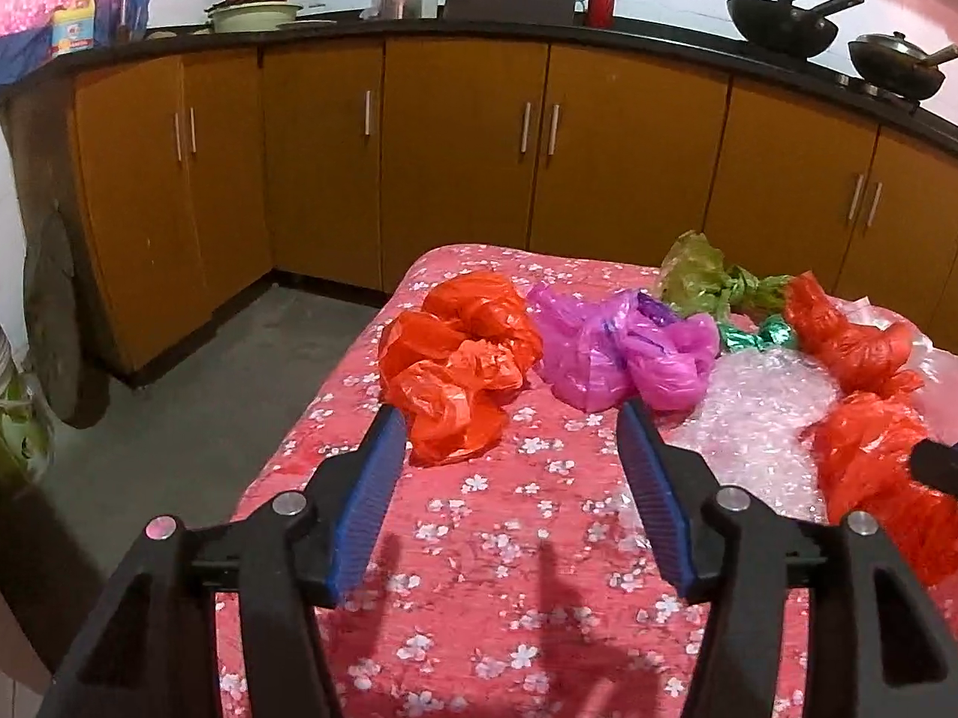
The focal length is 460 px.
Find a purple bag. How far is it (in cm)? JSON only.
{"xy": [620, 346], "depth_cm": 25.2}
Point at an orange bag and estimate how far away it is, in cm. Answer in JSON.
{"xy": [449, 360], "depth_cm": 23.1}
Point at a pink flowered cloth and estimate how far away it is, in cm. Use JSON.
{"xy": [512, 638], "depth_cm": 13.7}
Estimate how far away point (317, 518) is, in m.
0.071
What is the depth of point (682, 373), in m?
0.228
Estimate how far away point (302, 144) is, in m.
1.070
